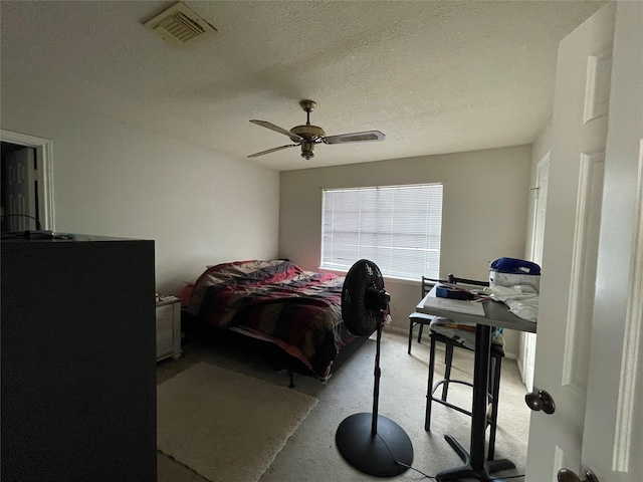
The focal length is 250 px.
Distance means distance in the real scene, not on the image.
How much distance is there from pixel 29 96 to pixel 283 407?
3.18 metres

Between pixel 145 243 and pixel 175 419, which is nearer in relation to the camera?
pixel 145 243

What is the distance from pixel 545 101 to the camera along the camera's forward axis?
6.22 ft

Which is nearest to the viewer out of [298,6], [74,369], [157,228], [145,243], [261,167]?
[74,369]

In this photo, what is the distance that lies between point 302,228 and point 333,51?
320 centimetres

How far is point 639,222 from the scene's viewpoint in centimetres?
42

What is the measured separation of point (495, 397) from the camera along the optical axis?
5.10ft

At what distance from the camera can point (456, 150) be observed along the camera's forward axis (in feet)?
10.3

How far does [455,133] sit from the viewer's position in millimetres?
2598

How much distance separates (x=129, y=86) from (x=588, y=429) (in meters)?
2.81

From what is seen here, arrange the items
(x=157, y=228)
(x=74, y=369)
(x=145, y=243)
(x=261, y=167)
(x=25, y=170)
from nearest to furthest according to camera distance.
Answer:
(x=74, y=369) < (x=145, y=243) < (x=25, y=170) < (x=157, y=228) < (x=261, y=167)

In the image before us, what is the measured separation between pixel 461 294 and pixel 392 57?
1429 millimetres

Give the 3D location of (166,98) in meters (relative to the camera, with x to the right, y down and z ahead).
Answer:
(-1.24, -1.14, 2.04)

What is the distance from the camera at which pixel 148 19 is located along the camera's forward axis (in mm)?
1236

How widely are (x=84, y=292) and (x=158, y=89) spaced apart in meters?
1.82

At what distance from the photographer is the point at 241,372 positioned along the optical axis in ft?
8.04

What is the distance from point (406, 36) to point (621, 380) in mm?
1549

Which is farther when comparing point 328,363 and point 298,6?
point 328,363

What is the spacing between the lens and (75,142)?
7.55ft

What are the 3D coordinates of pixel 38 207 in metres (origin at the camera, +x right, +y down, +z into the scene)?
(-2.39, -0.28, 2.14)

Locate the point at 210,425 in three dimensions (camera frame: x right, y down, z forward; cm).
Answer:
(-78, 130, 179)

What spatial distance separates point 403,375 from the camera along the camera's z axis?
98.3 inches

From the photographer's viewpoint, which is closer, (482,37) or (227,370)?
(482,37)
